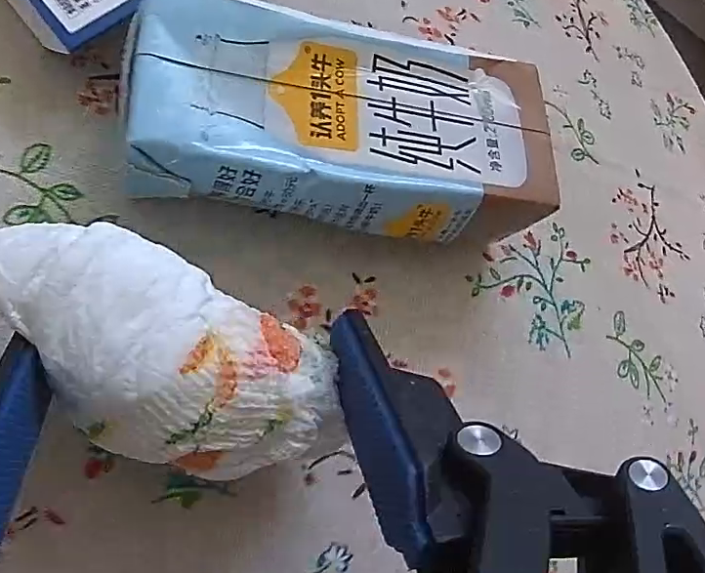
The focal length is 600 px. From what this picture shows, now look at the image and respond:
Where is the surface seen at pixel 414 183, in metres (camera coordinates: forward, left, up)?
(0.144, -0.015, 0.024)

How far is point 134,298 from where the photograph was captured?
98 millimetres

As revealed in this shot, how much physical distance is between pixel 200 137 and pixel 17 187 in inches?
2.04

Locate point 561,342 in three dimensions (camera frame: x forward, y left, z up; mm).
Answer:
(193, -71, -20)

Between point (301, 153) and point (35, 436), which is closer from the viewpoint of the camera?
point (35, 436)

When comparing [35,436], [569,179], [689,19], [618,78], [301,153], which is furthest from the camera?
[689,19]

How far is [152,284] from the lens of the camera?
10.1 cm

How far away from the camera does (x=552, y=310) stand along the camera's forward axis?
195mm

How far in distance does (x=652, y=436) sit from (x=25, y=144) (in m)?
0.230

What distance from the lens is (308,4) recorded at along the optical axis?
182 mm

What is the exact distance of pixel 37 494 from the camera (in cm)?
11.6

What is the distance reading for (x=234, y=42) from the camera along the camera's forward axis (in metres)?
0.132

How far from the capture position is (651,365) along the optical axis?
212mm

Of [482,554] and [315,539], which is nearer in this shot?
[482,554]

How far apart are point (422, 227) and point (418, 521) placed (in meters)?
0.093

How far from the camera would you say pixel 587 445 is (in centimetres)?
18.6

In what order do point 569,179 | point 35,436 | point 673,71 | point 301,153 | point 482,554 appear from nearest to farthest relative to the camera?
point 482,554, point 35,436, point 301,153, point 569,179, point 673,71

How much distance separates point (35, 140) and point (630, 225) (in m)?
0.219

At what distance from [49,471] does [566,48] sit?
0.253 m

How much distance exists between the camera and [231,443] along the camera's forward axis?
106 millimetres

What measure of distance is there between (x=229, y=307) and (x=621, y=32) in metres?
0.274

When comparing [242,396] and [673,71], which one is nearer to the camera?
[242,396]

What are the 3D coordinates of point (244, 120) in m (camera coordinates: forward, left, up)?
(0.129, 0.024, 0.037)
